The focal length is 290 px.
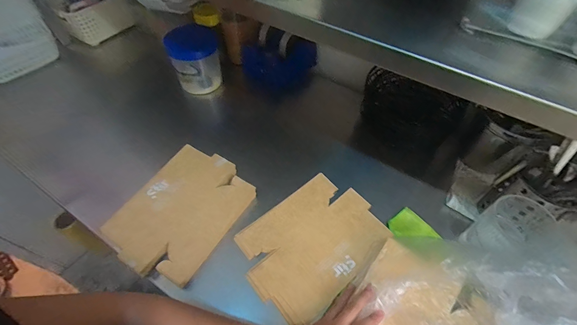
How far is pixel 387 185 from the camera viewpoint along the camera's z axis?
0.75 metres

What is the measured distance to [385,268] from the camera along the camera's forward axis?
0.42 meters

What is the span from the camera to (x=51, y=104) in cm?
78.9

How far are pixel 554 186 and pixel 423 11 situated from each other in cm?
34.8

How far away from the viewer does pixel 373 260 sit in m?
0.45

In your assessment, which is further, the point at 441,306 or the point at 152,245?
the point at 152,245

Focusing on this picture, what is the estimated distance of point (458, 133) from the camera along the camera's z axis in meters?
0.66

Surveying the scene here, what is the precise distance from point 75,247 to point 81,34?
88.4cm

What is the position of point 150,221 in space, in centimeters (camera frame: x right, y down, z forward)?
(-23.6, 10.1, 48.8)

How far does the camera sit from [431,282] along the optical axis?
384mm

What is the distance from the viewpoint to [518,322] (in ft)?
1.08

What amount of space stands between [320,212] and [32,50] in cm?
74.2

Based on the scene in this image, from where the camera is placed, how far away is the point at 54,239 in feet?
3.74

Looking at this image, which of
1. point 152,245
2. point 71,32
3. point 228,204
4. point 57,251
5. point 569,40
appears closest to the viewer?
point 569,40

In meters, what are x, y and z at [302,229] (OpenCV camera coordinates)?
(0.025, 0.120, 0.512)

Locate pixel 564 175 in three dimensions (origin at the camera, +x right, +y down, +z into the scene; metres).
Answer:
(0.436, 0.020, 0.451)

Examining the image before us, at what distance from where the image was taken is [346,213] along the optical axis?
527 millimetres

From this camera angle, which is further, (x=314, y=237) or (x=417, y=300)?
(x=314, y=237)

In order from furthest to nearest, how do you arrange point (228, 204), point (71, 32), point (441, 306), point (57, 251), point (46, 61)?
point (57, 251), point (71, 32), point (46, 61), point (228, 204), point (441, 306)

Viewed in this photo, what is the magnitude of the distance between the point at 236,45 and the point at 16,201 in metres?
0.91

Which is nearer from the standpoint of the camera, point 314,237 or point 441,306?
point 441,306

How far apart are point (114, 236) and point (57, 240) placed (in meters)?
0.95

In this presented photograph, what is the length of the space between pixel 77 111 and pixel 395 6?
88.0 centimetres
